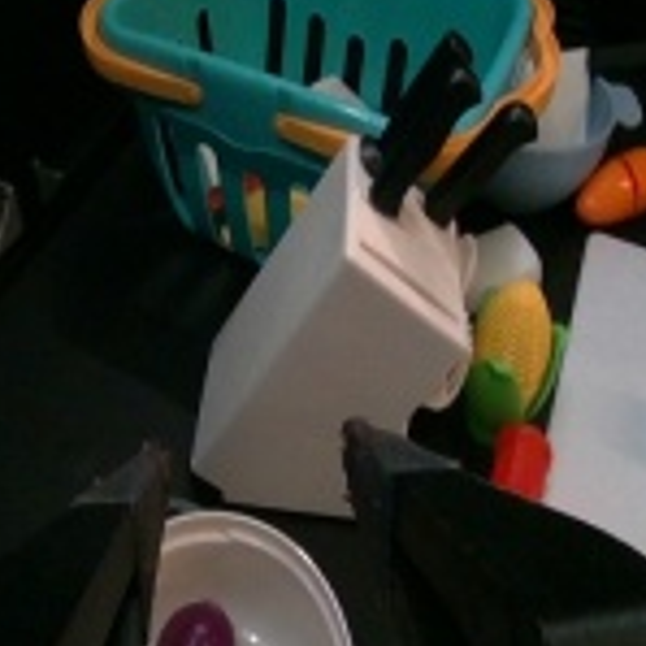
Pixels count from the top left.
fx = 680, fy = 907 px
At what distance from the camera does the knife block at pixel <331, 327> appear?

28.8 cm

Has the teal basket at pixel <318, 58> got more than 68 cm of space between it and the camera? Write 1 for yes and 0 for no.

0

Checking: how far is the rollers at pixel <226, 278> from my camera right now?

no rollers in this image

